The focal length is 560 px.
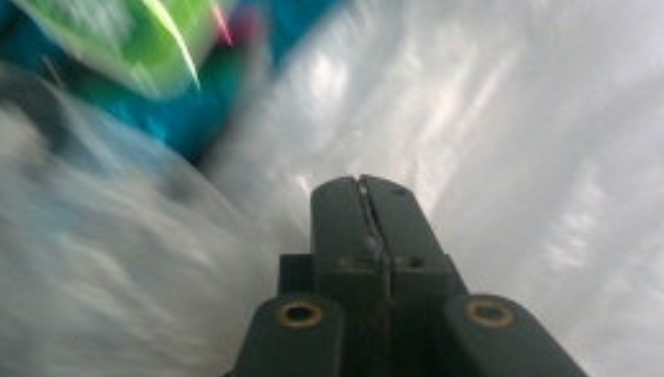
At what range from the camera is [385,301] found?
0.080m

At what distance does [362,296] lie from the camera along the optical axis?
0.080 metres

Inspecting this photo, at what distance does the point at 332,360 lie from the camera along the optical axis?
0.063 metres

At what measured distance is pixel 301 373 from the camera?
0.200 feet
